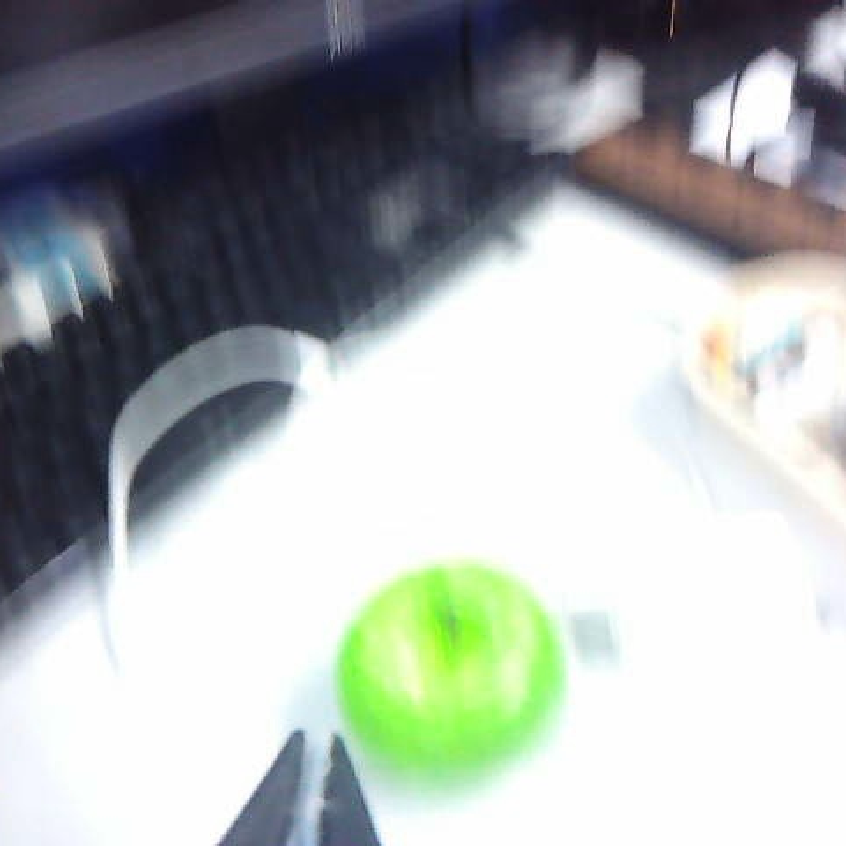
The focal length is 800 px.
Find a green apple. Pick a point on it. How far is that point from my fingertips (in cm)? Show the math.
Where the fingertips would meet: pixel (315, 745), depth ≈ 9.5 cm
Green apple: pixel (450, 670), depth ≈ 24.0 cm
Ahead = object depth - fingertip depth = 24.0 - 9.5 = 14.5 cm
Right of the fingertips ≈ 2.6 cm
Down from the fingertips ≈ 3.6 cm
Total distance = √(ahead² + right² + down²) = √(14.5² + 2.6² + 3.6²) = 15.2 cm
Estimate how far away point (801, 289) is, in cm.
39.8
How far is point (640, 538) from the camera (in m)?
0.355
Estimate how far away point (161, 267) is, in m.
0.428
